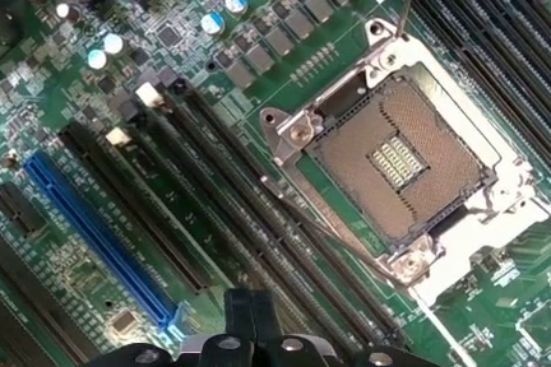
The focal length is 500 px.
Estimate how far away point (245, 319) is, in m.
0.116
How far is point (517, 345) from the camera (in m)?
0.207
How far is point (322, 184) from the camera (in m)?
0.210
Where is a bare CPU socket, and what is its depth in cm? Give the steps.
Pixel: (394, 165)
Opposite edges: (353, 107), (443, 217)
Apparent size = sqrt((443 - 353)^2 + (217 - 107)^2) = 142 px
Real size ≈ 5.8 cm
Depth = focal length * real size / apparent size = 500 * 5.8 / 142 = 20.4 cm
